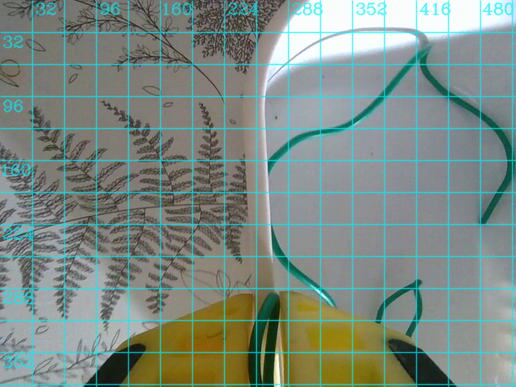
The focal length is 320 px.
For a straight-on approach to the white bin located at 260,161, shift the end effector zero centimetres left and four centimetres up.
